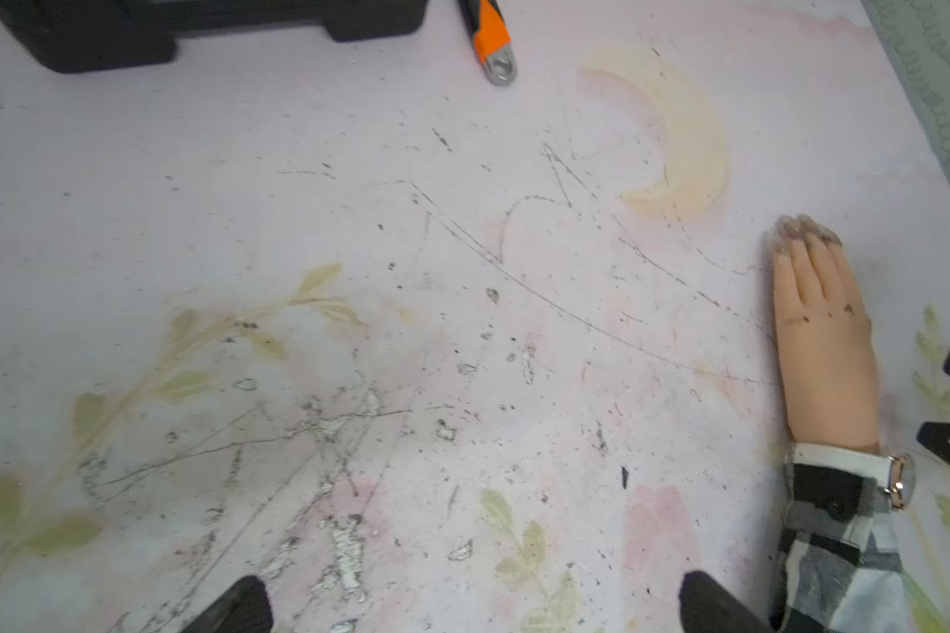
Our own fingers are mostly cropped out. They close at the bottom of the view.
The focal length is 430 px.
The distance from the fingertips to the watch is 319 millimeters.
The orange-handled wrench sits 354 millimeters from the gripper's fingertips.
